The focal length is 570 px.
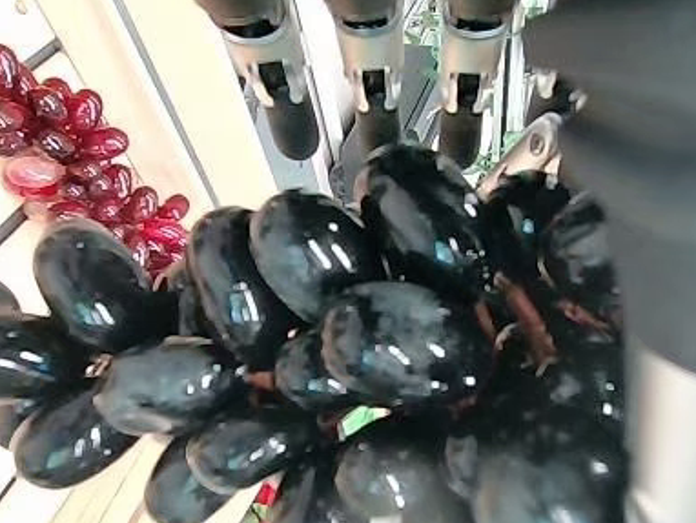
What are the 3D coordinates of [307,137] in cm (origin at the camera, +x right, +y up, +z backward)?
(-0.9, 2.7, -13.7)

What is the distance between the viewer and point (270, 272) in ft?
0.34

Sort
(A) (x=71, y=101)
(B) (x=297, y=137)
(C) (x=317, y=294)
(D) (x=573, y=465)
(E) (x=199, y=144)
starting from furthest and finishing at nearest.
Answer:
(E) (x=199, y=144) > (A) (x=71, y=101) > (B) (x=297, y=137) > (C) (x=317, y=294) > (D) (x=573, y=465)

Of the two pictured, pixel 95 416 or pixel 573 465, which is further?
pixel 95 416

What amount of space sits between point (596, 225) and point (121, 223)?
37.0 centimetres

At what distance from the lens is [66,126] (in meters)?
0.36

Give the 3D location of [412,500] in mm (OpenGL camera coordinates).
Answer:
(9, -35, -79)

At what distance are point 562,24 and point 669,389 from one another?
0.104 feet

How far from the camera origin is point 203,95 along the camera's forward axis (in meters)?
0.40

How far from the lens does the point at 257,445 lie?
0.10m

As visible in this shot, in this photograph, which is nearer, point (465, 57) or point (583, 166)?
point (583, 166)

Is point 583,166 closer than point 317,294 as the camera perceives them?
Yes

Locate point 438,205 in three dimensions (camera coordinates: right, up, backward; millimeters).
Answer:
(14, 8, -87)

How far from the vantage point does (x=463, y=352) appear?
0.243 feet

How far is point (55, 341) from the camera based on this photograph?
118mm

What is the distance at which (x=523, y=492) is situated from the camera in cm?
6.1

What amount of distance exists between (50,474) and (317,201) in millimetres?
72

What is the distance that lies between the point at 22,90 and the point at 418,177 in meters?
0.31

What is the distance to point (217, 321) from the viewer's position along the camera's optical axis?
0.11 meters

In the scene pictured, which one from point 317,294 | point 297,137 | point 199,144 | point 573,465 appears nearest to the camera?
point 573,465

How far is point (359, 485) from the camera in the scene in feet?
0.26

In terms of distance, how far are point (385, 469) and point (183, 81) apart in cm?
36.3
